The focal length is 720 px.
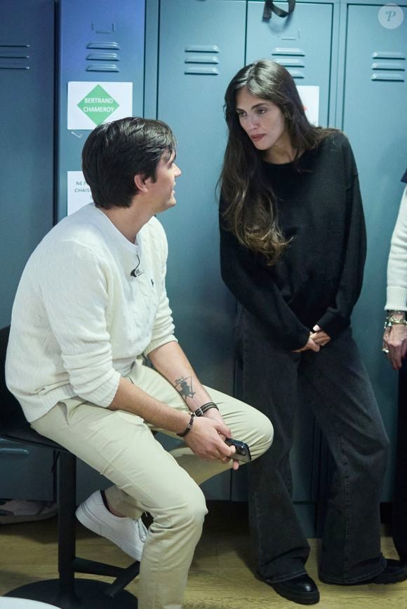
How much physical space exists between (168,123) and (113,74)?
0.26 meters

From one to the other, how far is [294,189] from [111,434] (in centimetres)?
97

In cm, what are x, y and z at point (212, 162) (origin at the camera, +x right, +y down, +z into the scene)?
(3, -51, 258)

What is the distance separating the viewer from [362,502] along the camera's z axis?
7.79ft

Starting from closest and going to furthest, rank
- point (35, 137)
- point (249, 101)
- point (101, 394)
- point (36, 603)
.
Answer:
point (36, 603) < point (101, 394) < point (249, 101) < point (35, 137)

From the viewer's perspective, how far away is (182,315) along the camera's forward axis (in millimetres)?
2654

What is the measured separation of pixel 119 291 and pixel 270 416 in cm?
72

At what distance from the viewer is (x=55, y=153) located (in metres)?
2.64

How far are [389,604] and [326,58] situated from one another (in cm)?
184

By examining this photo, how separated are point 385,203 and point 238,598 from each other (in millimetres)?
1447

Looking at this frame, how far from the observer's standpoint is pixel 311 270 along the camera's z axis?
7.50ft

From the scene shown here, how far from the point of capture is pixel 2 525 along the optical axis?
2797mm

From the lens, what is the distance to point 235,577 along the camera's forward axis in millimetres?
2461

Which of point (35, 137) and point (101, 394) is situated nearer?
point (101, 394)

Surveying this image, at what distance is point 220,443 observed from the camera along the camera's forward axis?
6.63 feet

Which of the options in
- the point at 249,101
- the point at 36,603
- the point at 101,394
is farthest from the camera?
the point at 249,101

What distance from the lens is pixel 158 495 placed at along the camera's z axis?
6.02 feet

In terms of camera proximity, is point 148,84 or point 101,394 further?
point 148,84

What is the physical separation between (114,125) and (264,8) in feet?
2.92

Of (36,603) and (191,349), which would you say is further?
(191,349)

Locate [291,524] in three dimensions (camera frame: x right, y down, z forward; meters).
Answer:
(0.29, 0.73, 2.38)

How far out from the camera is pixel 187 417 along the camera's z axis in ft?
6.61

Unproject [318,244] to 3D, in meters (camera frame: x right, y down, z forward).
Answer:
(0.36, -0.19, 2.28)
